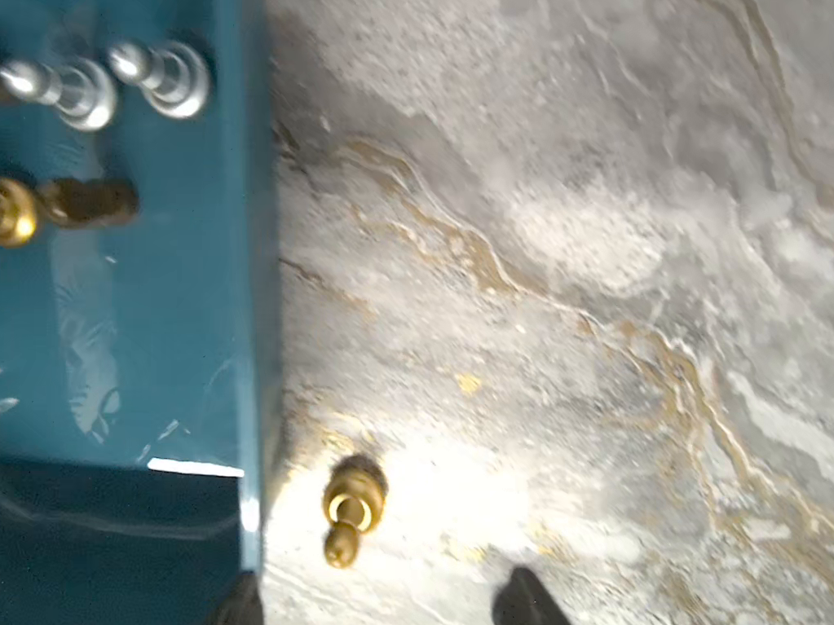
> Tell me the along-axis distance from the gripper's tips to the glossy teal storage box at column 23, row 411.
Around 12.1 centimeters
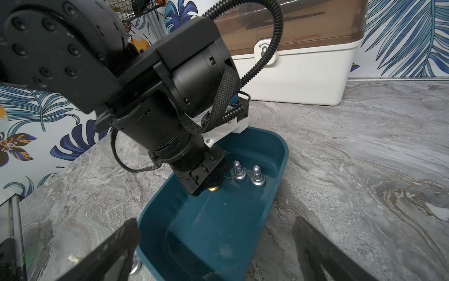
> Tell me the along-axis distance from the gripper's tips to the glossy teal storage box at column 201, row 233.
Around 9.8 centimeters
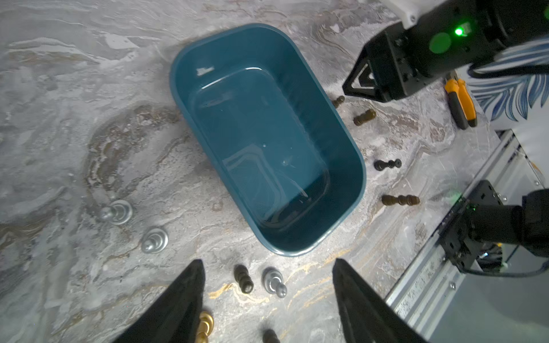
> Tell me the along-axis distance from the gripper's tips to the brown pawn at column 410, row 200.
Around 16.3 centimeters
